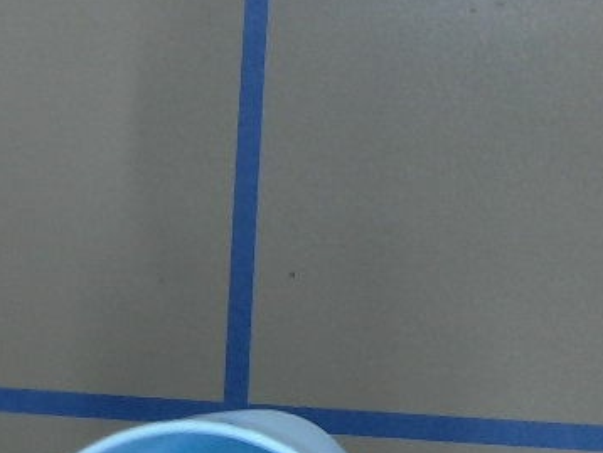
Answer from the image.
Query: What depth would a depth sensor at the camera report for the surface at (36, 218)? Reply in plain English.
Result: Estimated at 33.0 centimetres.
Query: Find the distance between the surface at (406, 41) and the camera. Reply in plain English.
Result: Depth: 31.3 centimetres.
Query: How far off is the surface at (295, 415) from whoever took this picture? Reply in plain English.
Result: Somewhere near 31.7 centimetres.
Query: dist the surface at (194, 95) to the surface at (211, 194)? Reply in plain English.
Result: Around 4.2 centimetres.
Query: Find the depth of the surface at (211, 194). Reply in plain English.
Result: That's 32.1 centimetres.
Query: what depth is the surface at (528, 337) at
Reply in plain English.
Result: It's 30.7 centimetres away.
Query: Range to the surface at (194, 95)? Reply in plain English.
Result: That's 32.3 centimetres.
